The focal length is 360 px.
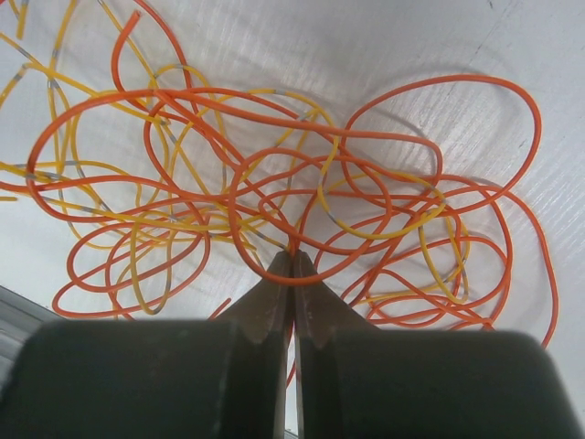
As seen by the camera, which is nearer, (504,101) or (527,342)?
(527,342)

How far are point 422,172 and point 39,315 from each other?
8.99 inches

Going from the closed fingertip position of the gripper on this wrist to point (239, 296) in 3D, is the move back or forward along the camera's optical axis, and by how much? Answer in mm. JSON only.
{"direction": "forward", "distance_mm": 32}

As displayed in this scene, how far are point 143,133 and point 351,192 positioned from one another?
9.6 centimetres

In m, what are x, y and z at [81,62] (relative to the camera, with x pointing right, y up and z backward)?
(-0.090, 0.069, -0.150)

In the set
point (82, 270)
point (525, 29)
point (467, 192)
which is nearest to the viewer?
point (525, 29)

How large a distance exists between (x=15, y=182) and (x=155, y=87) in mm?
96

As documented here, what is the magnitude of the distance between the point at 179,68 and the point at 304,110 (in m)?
0.054

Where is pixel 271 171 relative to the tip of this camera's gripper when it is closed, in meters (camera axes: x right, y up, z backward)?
(-0.008, 0.040, -0.003)

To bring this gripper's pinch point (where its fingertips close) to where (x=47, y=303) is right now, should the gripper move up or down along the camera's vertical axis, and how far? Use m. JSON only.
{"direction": "down", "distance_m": 0.028}

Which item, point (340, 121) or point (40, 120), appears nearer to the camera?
point (340, 121)

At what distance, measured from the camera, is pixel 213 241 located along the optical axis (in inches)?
6.78

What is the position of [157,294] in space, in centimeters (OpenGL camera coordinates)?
(-7.2, -3.7, -18.8)

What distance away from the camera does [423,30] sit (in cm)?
12.6

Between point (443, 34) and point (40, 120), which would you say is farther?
point (40, 120)

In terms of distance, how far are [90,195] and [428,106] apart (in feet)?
0.507

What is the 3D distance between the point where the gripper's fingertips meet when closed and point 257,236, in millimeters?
24

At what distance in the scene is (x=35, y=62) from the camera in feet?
0.500

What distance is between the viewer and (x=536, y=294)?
15.5 centimetres

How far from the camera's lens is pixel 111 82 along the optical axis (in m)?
0.151

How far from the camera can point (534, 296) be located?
6.13 inches

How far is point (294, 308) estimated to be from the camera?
10.7cm

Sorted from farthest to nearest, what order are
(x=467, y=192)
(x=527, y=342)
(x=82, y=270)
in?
(x=82, y=270) → (x=467, y=192) → (x=527, y=342)

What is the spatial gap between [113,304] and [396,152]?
165mm

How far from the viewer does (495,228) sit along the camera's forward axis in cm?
14.8

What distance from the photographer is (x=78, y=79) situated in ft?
0.501

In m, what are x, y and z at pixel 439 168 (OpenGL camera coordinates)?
(0.058, 0.022, -0.141)
